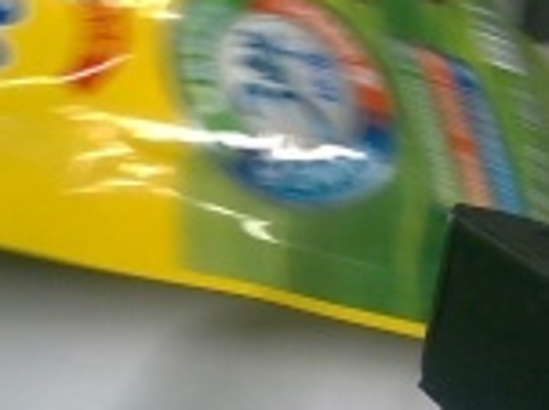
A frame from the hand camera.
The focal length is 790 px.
What distance separates point (161,59) from the camera? Report lengths in cm. Reply in plain English.
As far as I can tell, point (161,59) is 11.4 centimeters from the camera.
Could you estimate how far point (99,259) is from the camera? Report lengths in cm. Reply in plain English.
The distance from the camera to point (99,259) is 9.9 centimeters.
Check whether the distance from the camera to point (412,306) exceeds 7.5 centimeters.
yes
Please tell me the depth of point (209,230) as seen from the camera. Report lengths in cm. Reply in plain English.
The camera is separated from point (209,230) by 10.7 centimeters.
Point (547,114) is how far from the camera? Report lengths in cm. Reply in plain English.
The camera sees point (547,114) at a depth of 16.8 centimeters.
